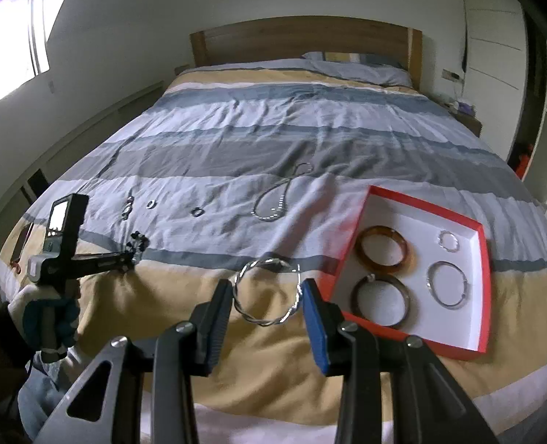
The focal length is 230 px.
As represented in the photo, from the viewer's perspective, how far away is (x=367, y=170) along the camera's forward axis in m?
0.401

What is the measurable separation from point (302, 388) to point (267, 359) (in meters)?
0.046

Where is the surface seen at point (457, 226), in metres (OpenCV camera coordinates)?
(0.289, 0.006, 0.264)

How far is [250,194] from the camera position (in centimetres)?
37.6

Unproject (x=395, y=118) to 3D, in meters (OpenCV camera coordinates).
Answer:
(0.423, -0.360, 0.632)

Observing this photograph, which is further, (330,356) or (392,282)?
(392,282)

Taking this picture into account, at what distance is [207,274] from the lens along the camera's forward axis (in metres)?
0.268

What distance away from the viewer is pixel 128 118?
144.6cm

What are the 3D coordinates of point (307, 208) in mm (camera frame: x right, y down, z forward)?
(51, -20, 334)

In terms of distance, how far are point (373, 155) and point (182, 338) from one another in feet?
1.600

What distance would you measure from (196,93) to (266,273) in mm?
1222

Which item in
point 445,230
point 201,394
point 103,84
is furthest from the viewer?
point 103,84

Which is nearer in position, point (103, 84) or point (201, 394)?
point (201, 394)

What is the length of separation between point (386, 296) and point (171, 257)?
289 millimetres

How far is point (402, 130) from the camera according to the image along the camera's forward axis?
1.803 feet

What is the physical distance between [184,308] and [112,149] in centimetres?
75.4

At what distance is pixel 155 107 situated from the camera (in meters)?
1.027

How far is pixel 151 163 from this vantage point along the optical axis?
0.505 metres

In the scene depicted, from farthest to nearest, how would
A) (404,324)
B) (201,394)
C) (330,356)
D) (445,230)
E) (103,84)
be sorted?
(103,84)
(445,230)
(404,324)
(201,394)
(330,356)

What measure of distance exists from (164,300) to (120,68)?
1.943 meters

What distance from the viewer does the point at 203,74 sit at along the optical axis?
4.013 ft

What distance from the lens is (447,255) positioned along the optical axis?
252mm

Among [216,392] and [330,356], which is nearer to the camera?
[330,356]
